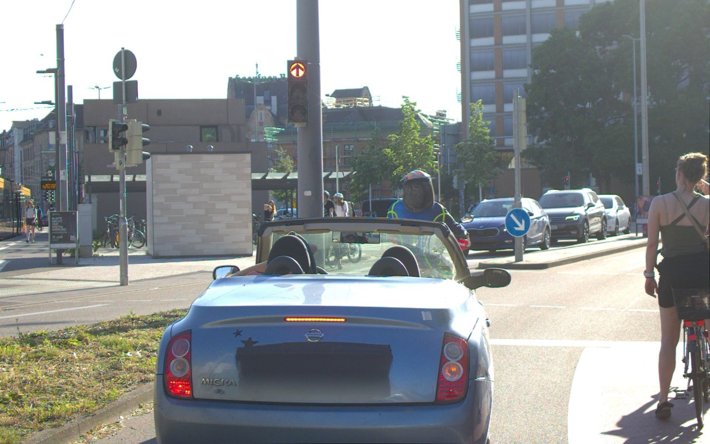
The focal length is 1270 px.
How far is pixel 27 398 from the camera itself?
8.80 metres

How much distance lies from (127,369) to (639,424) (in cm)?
419

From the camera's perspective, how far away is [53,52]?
3731 cm

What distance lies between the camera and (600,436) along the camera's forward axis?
8.29 metres

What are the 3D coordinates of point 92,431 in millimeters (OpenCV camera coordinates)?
(-1646, 1340, 8004)

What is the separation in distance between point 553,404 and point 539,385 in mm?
1082

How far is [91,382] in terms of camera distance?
9.74 metres

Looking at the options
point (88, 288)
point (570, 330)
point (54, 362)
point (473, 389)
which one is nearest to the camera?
point (473, 389)

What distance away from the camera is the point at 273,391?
591 cm

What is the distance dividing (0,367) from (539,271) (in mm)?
16119

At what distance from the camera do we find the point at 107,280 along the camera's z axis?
25.6 meters

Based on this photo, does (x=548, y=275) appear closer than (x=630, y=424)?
No

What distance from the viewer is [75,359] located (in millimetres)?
10809

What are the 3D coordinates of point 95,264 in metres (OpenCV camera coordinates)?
(-6.01, 1.09, 29.61)

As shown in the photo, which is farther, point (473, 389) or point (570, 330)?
point (570, 330)

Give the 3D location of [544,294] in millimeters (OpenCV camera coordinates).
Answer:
(2978, 1186, 19672)

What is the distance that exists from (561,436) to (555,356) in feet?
13.9

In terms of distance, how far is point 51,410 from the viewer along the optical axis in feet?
27.8

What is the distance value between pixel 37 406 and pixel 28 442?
3.88 ft

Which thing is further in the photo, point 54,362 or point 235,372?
point 54,362

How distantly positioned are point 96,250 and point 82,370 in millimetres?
24742

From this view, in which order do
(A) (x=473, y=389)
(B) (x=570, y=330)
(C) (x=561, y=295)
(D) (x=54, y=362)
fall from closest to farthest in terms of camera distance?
(A) (x=473, y=389) → (D) (x=54, y=362) → (B) (x=570, y=330) → (C) (x=561, y=295)

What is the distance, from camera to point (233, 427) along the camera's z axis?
5765mm
